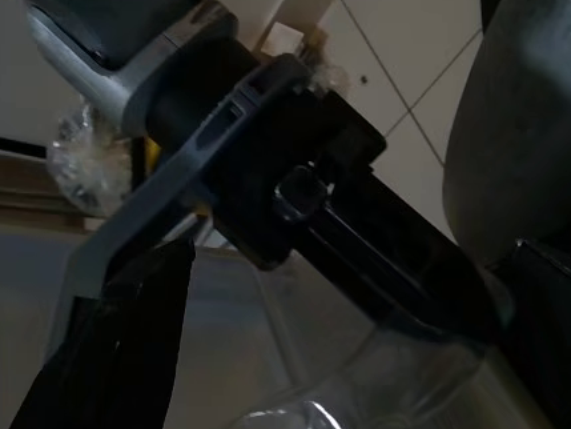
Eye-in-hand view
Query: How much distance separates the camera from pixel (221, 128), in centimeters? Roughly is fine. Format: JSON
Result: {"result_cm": 16}
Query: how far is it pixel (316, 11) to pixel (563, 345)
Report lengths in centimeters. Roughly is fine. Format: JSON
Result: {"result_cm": 105}
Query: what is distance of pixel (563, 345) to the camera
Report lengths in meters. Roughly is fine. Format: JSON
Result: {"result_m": 0.08}
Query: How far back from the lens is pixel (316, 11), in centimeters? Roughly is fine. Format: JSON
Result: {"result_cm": 105}
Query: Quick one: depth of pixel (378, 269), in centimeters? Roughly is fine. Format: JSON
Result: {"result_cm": 16}
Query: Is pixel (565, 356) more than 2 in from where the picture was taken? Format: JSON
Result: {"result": true}
